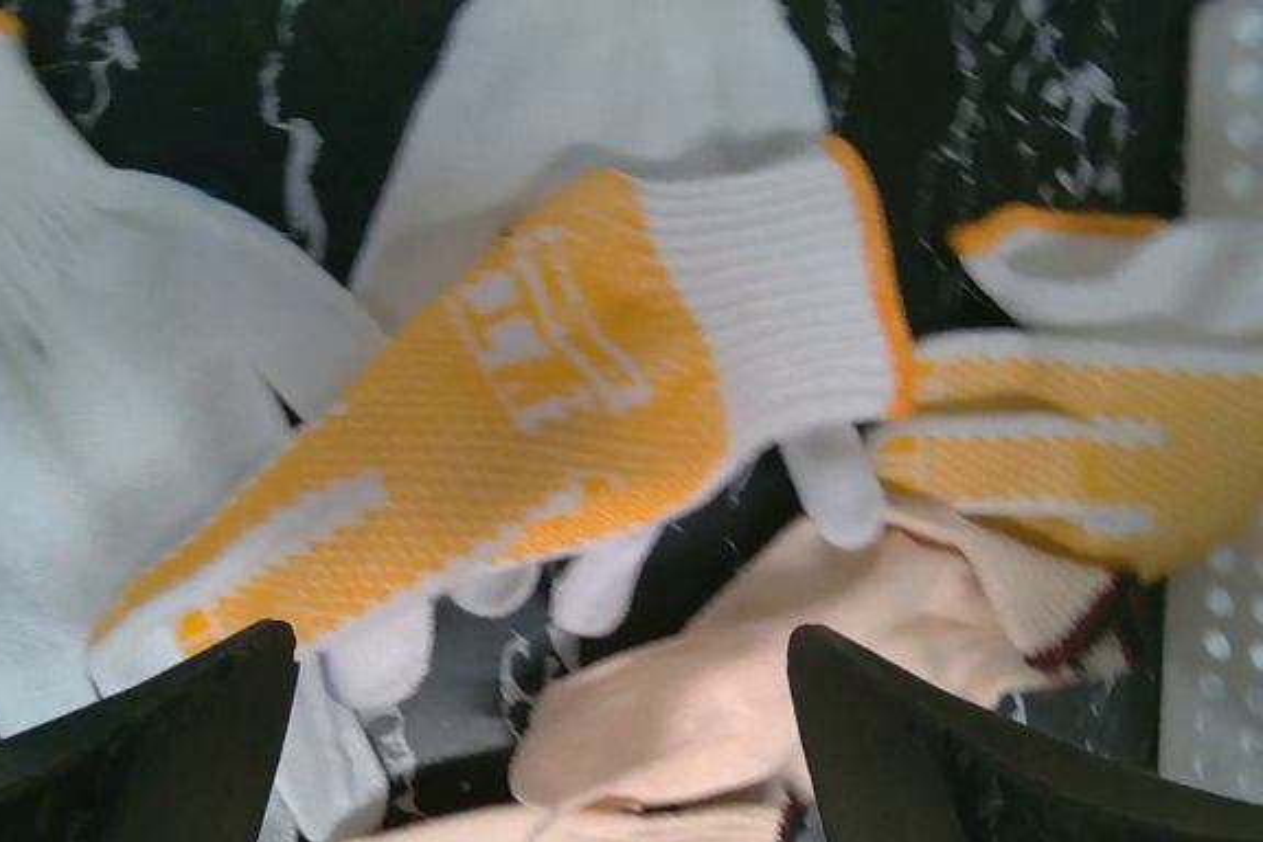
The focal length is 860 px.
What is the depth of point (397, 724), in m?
0.250
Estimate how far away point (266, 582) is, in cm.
19.7
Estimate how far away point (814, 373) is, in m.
0.229
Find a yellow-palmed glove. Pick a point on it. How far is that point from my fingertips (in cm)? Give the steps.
Where the fingertips would meet: pixel (540, 642), depth ≈ 14.9 cm
Yellow-palmed glove: pixel (1095, 433), depth ≈ 25.0 cm
Forward = object depth − fingertip depth = 25.0 − 14.9 = 10.1 cm
Right of the fingertips ≈ 16.3 cm
Down from the fingertips ≈ -4.8 cm
Total distance = √(forward² + right² + down²) = √(10.1² + 16.3² + (-4.8)²) = 19.8 cm
